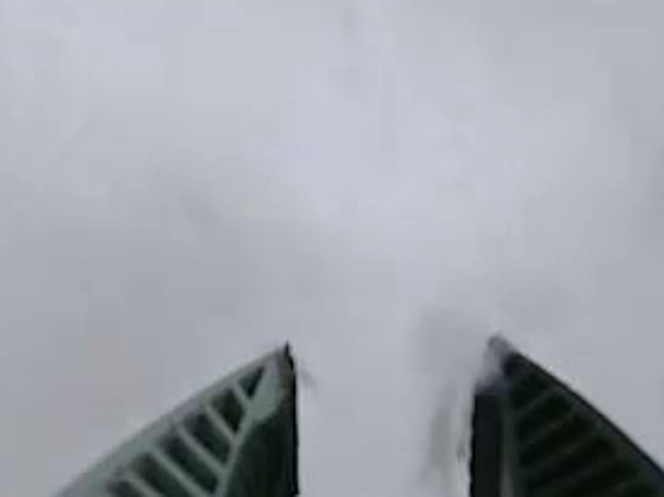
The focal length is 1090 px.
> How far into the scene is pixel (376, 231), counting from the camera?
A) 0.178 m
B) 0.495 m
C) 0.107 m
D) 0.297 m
A
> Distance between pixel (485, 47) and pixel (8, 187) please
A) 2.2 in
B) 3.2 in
B
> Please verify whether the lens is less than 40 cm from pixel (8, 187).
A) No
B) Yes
B
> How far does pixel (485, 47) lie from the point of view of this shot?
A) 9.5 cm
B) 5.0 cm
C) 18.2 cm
C
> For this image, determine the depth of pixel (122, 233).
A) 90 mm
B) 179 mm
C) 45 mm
B
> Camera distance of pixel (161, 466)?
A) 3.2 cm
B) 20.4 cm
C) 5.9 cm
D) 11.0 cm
D
